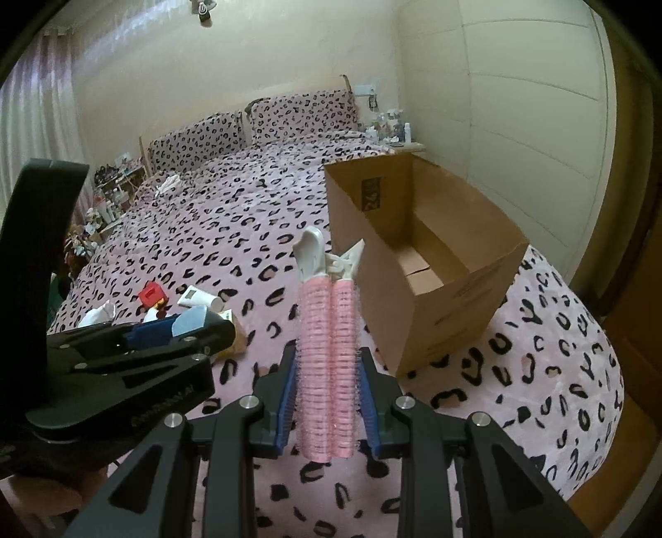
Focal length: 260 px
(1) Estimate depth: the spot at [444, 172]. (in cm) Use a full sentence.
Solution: The spot at [444, 172] appears at a camera distance of 28.2 centimeters.
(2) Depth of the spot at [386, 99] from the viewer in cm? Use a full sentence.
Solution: The depth at the spot at [386, 99] is 155.1 centimeters.
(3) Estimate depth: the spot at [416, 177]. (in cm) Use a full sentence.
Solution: The photo places the spot at [416, 177] at a depth of 34.0 centimeters.
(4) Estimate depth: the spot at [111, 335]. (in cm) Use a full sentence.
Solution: From the look of it, the spot at [111, 335] is 11.7 centimeters from the camera.
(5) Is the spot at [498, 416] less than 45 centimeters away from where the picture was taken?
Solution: yes
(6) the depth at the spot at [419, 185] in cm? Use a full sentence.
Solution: The depth of the spot at [419, 185] is 34.3 centimeters.
